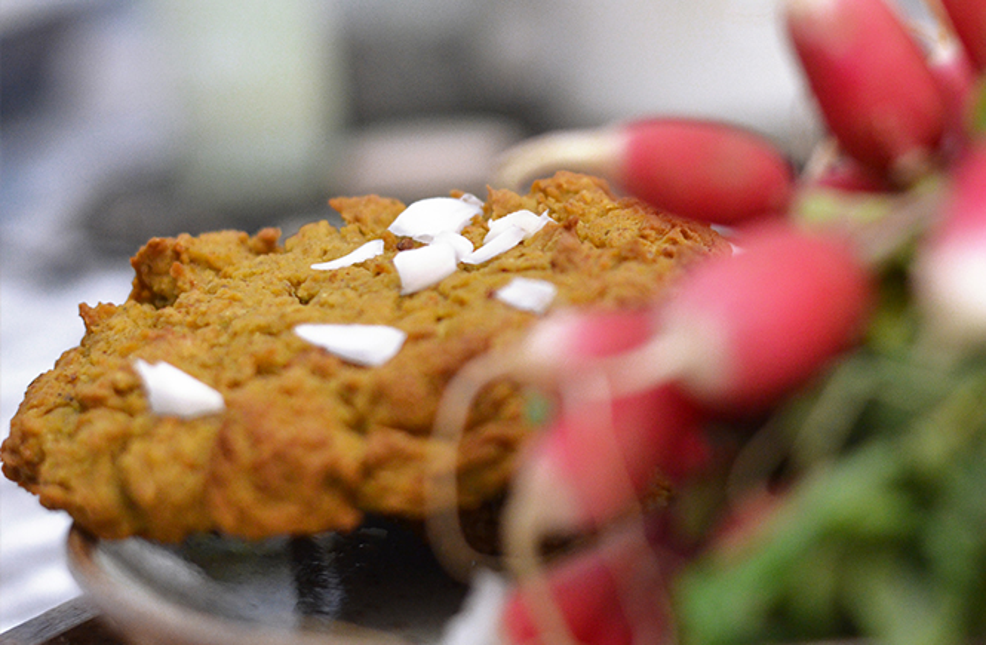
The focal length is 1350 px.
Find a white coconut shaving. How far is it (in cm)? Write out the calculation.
Position in the image: (355, 341)
Edge pixels: (294, 331), (402, 346)
Apparent span = sqrt((402 - 294)**2 + (346 - 331)**2) = 109 px
Physical span ~ 2.0 cm
Distance = focal length * physical span / apparent span = 1350 * 2.0 / 109 = 24.8 cm
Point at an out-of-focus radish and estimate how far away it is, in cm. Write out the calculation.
Position in the image: (669, 166)
Edge pixels: (515, 149), (791, 181)
Apparent span = sqrt((791 - 515)**2 + (181 - 149)**2) = 278 px
Physical span ~ 4.7 cm
Distance = focal length * physical span / apparent span = 1350 * 4.7 / 278 = 22.8 cm
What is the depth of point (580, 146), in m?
0.236
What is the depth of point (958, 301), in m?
0.180
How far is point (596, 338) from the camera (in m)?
0.200
